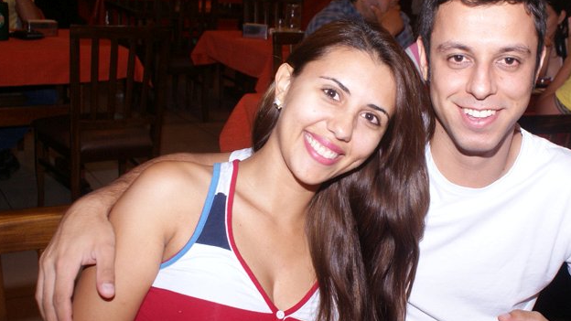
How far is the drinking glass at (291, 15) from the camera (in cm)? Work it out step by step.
Opposite edges: (293, 3), (292, 30)
Actual size ≈ 16.2 cm
Size in the image = √((293 − 292)² + (30 − 3)²) = 27 px
Focal length ≈ 780 px
Distance from the camera = focal length × actual size / size in the image = 780 × 16.2 / 27 = 468.0 cm
